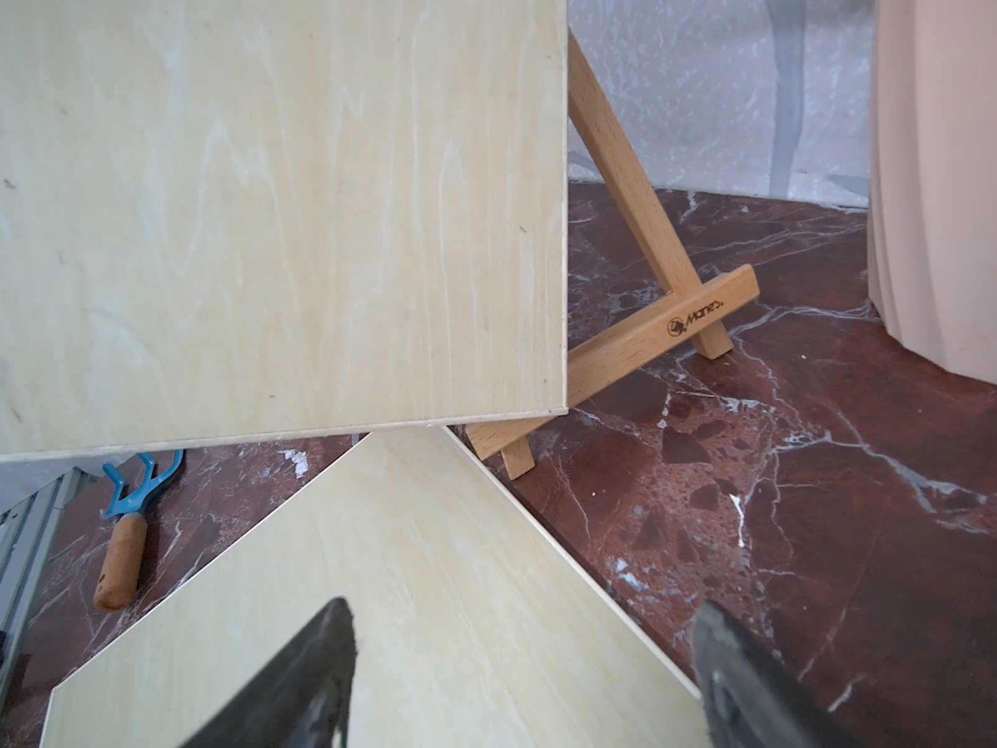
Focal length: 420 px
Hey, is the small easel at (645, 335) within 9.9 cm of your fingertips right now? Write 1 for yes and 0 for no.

0

